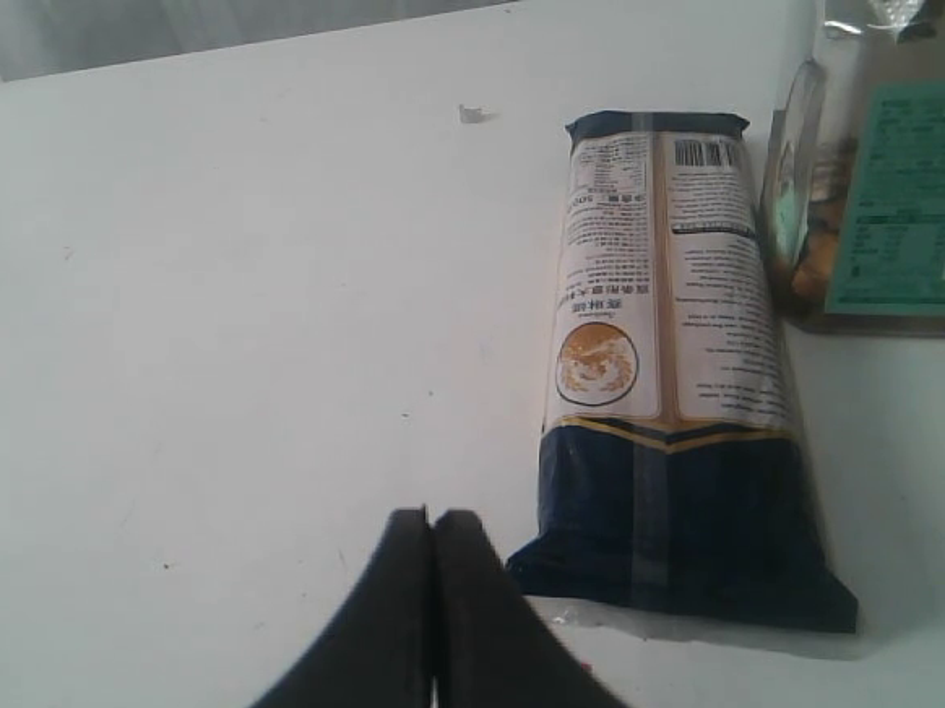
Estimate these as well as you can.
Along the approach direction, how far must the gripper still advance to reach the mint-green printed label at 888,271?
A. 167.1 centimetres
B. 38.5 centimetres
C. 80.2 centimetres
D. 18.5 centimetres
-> D.
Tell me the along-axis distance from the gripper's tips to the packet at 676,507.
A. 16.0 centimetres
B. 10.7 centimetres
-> B.
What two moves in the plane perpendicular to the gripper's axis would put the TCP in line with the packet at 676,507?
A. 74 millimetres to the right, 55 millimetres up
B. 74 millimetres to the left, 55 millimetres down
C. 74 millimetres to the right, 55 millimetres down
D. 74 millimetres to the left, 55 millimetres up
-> C.
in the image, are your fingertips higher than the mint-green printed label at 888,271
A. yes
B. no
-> B.
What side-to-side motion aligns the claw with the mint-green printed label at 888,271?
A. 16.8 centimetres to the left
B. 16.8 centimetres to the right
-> B.
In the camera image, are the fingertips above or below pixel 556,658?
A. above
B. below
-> A.
